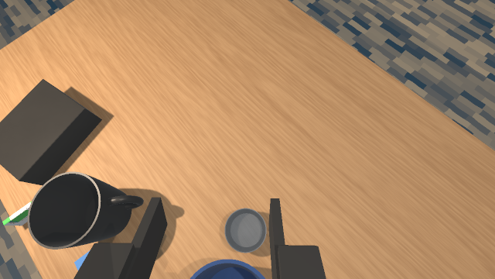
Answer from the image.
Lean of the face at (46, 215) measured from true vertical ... 4°
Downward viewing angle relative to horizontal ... 70°
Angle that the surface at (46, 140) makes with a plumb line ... 90°
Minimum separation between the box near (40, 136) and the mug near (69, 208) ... 8 centimeters
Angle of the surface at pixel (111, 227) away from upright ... 6°
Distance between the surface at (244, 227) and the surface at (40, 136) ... 35 centimeters
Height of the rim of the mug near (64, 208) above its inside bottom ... 9 centimeters
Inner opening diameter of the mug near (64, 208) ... 9 centimeters
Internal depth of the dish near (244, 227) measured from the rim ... 2 centimeters
